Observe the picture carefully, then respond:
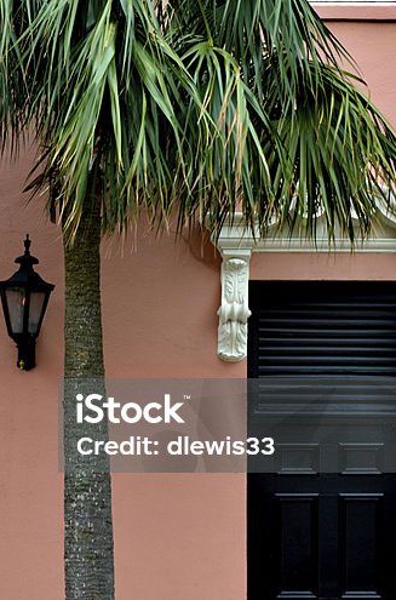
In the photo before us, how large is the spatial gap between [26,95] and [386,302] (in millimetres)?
3211

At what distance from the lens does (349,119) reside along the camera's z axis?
22.7 feet

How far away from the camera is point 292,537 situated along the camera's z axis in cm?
881

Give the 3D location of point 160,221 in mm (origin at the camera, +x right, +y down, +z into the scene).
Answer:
(-241, -507, 8498)

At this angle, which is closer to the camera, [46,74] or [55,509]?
[46,74]

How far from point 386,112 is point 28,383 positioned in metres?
2.93

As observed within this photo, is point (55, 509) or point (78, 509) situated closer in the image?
point (78, 509)

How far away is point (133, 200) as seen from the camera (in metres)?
6.63

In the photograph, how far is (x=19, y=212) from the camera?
8576 millimetres

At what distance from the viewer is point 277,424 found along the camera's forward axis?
8742 millimetres

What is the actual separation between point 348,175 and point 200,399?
7.40 ft

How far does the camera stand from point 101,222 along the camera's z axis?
7.23m

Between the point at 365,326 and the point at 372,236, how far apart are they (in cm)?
61

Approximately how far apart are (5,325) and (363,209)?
2.61 meters

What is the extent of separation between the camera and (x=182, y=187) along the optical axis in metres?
6.76

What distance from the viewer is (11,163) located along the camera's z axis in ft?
28.0

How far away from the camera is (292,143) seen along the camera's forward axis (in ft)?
22.5

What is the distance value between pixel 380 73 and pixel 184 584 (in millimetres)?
3542

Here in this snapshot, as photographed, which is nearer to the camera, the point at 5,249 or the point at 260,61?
the point at 260,61

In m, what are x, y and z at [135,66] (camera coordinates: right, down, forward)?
(-0.30, -1.13, 6.35)

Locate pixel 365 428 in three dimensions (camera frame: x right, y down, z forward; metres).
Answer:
(1.09, 0.84, 8.80)
